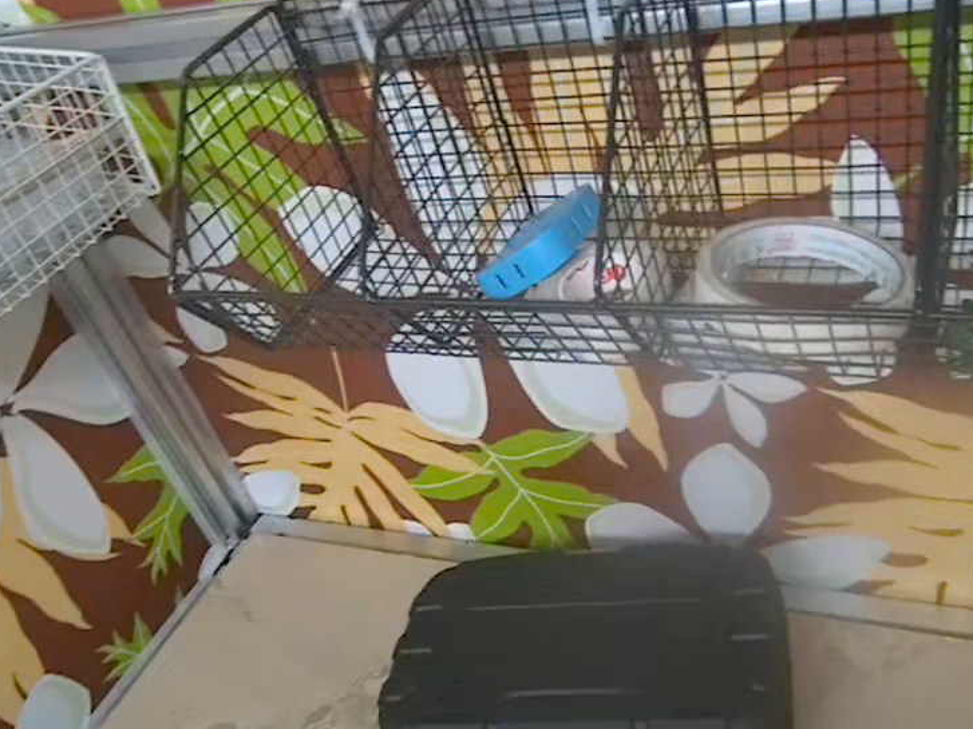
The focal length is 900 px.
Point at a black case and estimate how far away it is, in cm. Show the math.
Location: (574, 665)
Edge pixels: (391, 671), (788, 668)
Size in the image = √((788 − 391)² + (671 − 668)²) = 397 px
Actual size ≈ 24.4 cm
Depth = focal length × actual size / size in the image = 900 × 24.4 / 397 = 55.3 cm
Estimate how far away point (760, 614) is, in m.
0.543
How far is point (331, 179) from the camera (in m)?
0.567
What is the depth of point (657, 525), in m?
0.681
